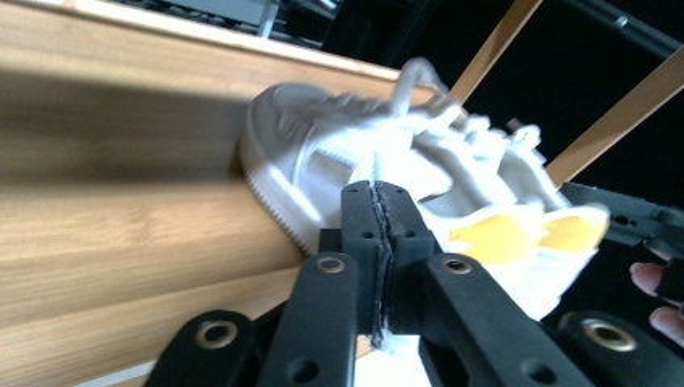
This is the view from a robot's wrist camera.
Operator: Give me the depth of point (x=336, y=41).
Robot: 163.6 centimeters
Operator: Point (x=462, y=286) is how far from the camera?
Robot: 6.5 centimeters
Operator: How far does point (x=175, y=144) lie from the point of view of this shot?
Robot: 17.2 centimeters
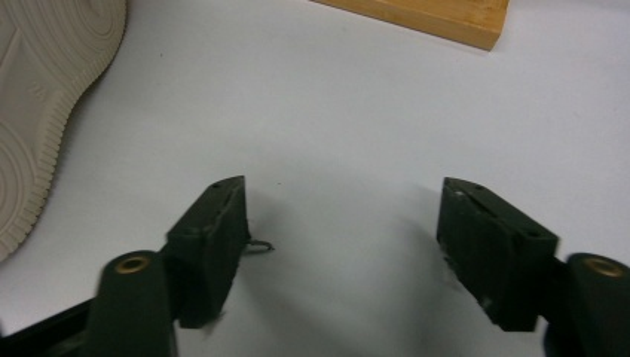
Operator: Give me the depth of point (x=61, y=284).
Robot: 10.2 centimeters
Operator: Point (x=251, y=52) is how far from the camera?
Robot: 15.4 centimeters
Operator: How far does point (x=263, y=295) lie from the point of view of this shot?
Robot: 10.1 centimeters
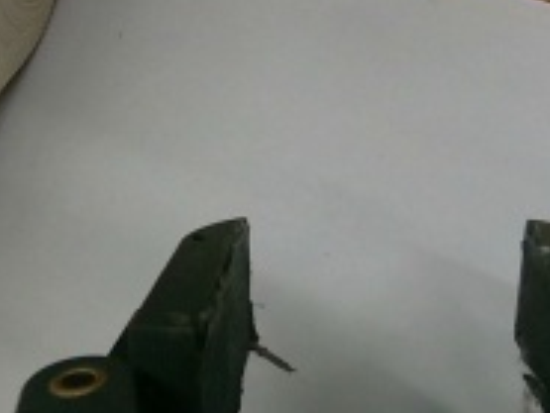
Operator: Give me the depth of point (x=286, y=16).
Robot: 18.7 centimeters
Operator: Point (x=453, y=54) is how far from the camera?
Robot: 17.4 centimeters
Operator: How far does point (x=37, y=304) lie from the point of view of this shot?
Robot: 14.0 centimeters
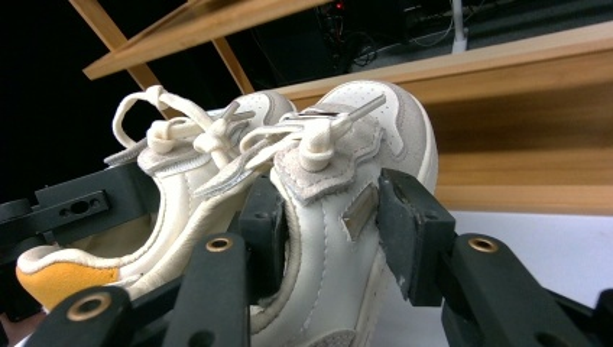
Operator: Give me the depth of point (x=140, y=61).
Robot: 26.2 centimeters
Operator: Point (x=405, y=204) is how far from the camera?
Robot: 7.9 centimeters
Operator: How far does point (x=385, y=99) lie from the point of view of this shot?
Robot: 13.6 centimeters
